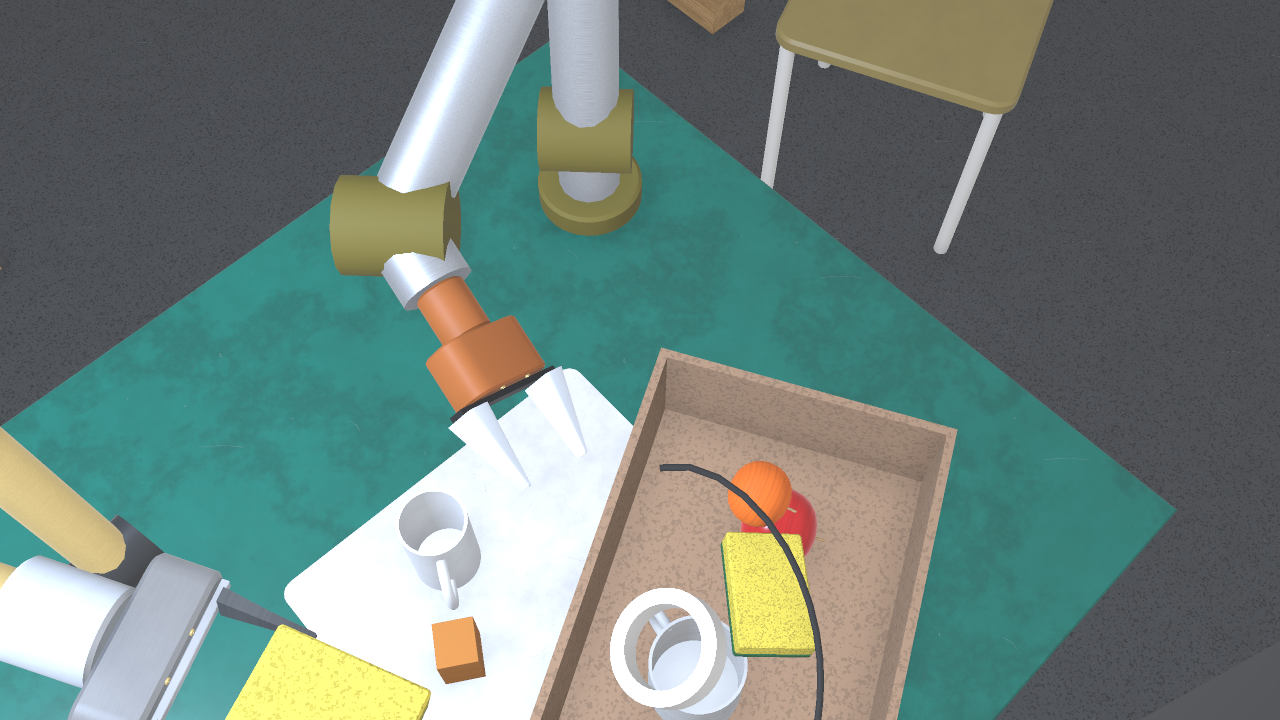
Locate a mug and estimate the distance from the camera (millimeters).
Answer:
[435,532], 1216 millimeters

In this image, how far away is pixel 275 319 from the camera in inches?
52.85

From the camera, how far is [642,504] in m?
1.232

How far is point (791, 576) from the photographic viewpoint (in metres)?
1.092

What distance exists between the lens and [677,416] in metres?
1.280

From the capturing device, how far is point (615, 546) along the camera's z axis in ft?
3.905

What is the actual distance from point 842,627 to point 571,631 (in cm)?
28.8

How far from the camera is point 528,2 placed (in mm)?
1062

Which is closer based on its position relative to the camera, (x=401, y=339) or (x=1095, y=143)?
(x=401, y=339)

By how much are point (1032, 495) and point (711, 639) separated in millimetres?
421

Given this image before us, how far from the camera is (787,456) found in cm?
125.7

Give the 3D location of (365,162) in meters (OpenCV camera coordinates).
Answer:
(-0.587, -0.422, 2.526)

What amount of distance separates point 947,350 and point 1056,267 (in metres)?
1.199

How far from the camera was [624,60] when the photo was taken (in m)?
2.662

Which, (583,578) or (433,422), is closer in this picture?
(583,578)

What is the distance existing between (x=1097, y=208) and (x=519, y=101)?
147.4 cm

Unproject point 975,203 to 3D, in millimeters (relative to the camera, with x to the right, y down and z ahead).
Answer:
(702, -327, 2473)

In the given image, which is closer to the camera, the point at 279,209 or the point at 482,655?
the point at 482,655
